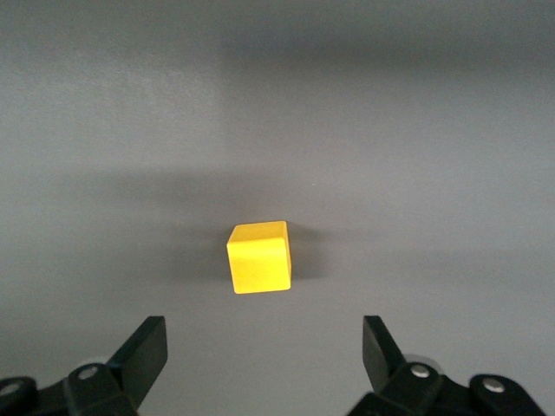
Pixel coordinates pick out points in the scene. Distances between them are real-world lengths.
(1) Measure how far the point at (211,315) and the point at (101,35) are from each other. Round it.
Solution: 29 centimeters
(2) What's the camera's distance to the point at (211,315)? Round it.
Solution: 36 centimeters
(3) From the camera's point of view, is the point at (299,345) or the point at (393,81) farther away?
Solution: the point at (299,345)
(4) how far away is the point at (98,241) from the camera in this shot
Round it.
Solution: 34 centimeters
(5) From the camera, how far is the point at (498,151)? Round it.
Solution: 31 centimeters
